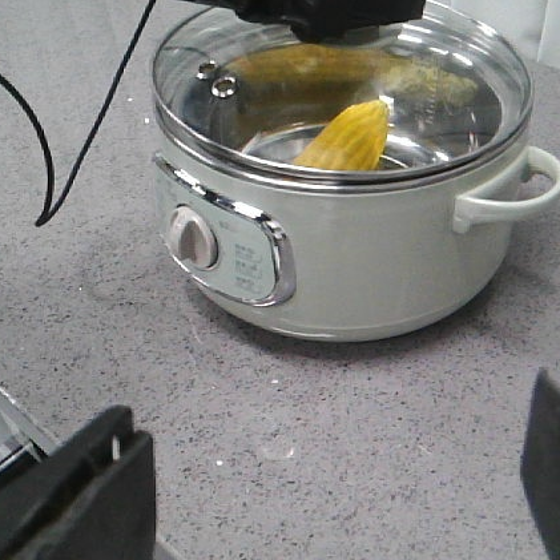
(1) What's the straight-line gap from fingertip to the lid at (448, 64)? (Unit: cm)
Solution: 39.7 centimeters
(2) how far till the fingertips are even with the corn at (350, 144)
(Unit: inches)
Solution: 13.8 inches
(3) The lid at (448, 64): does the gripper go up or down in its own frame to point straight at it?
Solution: Up
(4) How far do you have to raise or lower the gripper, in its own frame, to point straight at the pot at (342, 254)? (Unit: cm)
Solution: Down 4.7 centimeters
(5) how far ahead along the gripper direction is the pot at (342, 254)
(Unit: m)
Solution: 0.239 meters
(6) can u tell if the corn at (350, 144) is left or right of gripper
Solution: Right
